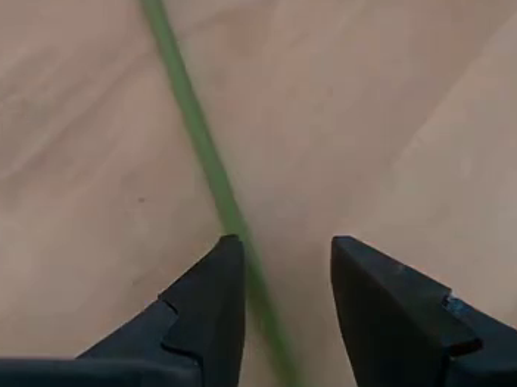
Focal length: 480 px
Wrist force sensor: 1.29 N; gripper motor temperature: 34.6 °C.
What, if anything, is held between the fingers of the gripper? Nothing appears to be gripped.
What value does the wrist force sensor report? 1.29 N
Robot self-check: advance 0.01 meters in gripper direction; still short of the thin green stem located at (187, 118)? Yes.
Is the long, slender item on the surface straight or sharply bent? The visible part of the item is essentially straight.
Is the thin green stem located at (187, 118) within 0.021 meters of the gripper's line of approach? No.
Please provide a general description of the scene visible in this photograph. A long, thin green item extends across a pale tan or pinkish-brown surface with faint markings. Two dark gripper fingers are visible at the lower edge of the view, with a space between them. No other distinct items can be clearly identified.
